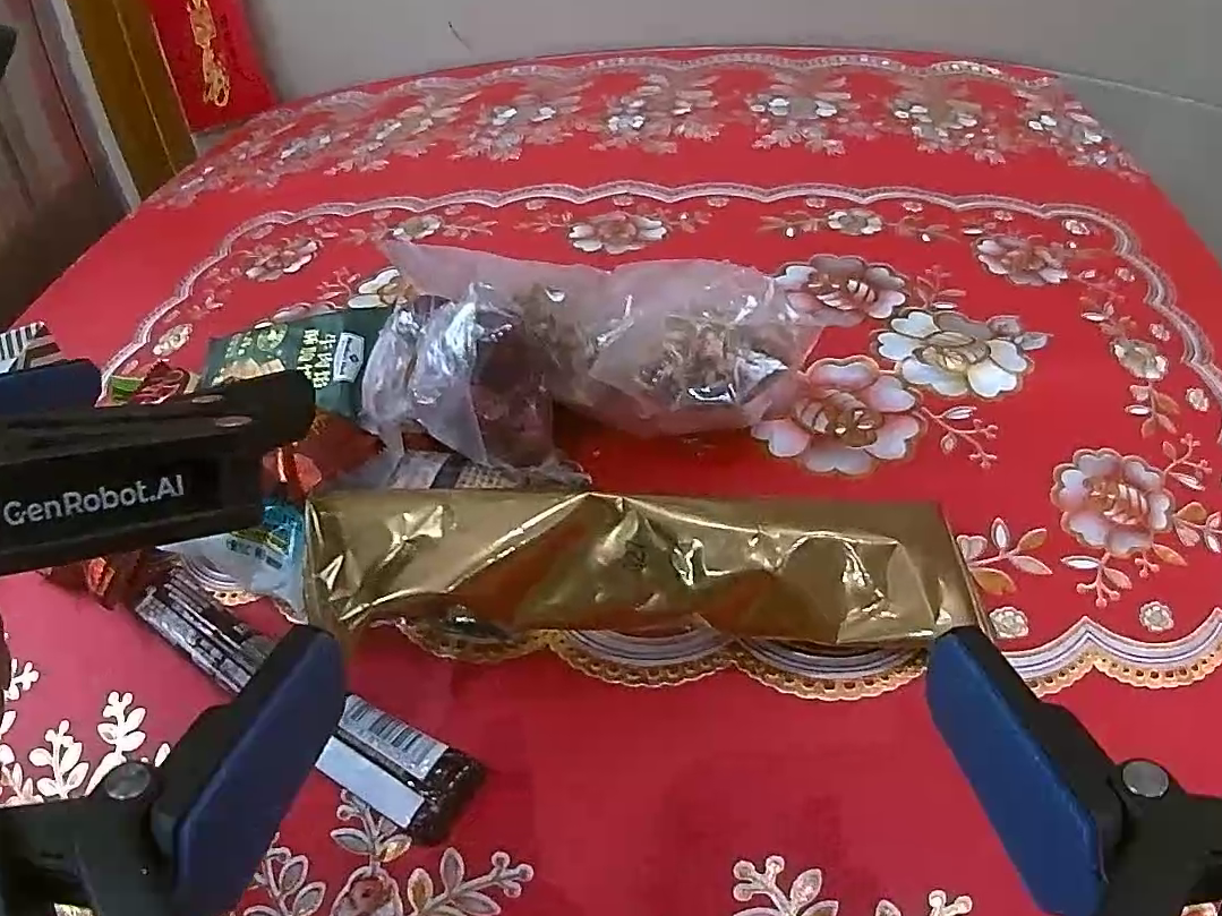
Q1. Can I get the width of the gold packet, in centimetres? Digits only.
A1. 3.2

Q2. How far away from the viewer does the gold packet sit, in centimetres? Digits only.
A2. 15.6

